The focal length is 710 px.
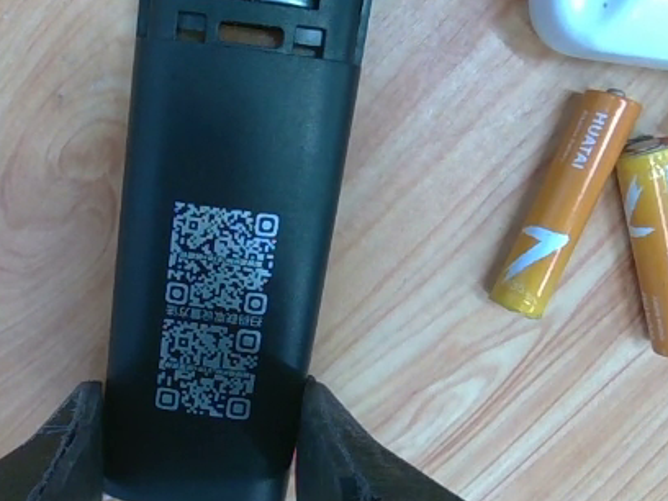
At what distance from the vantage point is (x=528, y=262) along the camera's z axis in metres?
0.14

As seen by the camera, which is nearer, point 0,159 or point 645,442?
point 0,159

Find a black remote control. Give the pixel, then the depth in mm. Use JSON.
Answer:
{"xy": [225, 126], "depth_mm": 120}

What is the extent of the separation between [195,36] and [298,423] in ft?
0.23

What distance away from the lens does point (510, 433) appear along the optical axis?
160 millimetres

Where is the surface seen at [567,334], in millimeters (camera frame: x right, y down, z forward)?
(48, 18, 157)

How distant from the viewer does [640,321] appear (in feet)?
0.52

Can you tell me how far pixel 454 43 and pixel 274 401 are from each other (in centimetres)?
7.4

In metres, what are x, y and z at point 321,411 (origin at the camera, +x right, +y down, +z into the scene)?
(-0.002, 0.028, 0.123)

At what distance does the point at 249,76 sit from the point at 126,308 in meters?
0.04

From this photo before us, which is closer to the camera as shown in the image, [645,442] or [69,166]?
[69,166]

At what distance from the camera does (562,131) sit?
147mm

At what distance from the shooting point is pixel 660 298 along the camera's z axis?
0.15 meters

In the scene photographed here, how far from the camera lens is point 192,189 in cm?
12.0

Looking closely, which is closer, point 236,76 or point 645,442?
point 236,76

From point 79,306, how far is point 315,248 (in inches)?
2.04

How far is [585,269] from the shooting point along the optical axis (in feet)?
0.51

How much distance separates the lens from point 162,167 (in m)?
0.12
